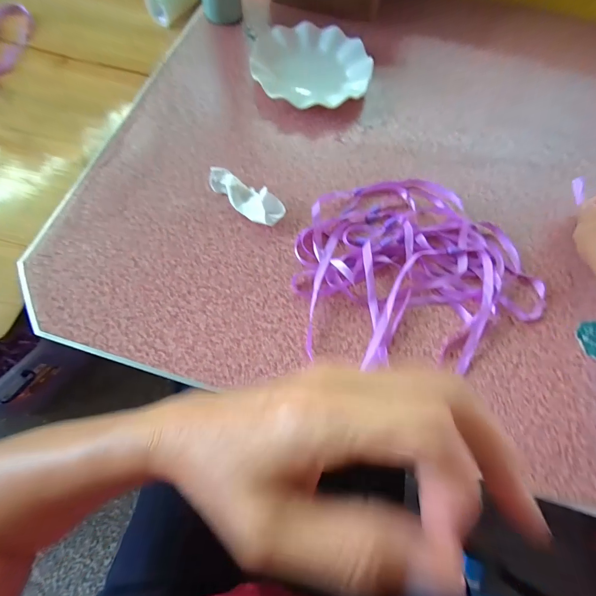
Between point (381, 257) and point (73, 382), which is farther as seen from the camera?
point (73, 382)

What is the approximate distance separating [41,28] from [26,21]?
27mm

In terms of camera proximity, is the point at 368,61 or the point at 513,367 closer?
the point at 513,367

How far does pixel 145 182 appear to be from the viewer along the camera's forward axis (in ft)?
1.309

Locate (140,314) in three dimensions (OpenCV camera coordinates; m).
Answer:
(-0.177, 0.019, 0.340)

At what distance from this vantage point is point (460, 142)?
448mm

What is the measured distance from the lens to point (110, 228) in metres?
0.376

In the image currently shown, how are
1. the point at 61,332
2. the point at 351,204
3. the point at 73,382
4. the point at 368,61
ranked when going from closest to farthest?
the point at 61,332, the point at 351,204, the point at 368,61, the point at 73,382

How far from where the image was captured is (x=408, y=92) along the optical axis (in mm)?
489

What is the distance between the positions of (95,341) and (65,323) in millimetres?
40

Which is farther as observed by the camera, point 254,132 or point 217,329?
point 254,132

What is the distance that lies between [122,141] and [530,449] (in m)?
0.612

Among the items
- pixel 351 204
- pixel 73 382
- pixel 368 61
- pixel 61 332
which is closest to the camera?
pixel 61 332

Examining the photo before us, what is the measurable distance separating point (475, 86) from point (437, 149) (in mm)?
182

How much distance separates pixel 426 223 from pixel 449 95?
0.260 metres

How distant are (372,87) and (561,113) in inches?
11.65

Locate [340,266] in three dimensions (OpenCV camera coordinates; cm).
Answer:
(4.9, -3.6, 35.2)

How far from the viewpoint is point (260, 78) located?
0.452 m

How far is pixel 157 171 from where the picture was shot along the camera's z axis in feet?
1.327

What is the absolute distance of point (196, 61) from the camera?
486 millimetres

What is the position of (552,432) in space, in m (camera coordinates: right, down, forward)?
(0.259, 0.138, 0.309)

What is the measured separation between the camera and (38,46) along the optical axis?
0.494 m

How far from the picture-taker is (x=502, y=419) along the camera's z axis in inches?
12.35
